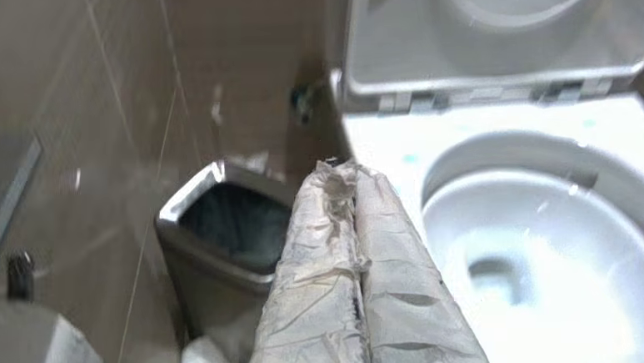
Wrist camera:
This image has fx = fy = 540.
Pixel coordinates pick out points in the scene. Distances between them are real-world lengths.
The distance of pixel (242, 88) from pixel (312, 68) is about 149 mm.
The distance of pixel (197, 259) from pixel (139, 320) is about 114 mm.
The distance of pixel (131, 329) from pixel (269, 7) is about 633 mm.
From the camera, pixel (195, 154) is more distant than pixel (269, 7) by 189 mm.
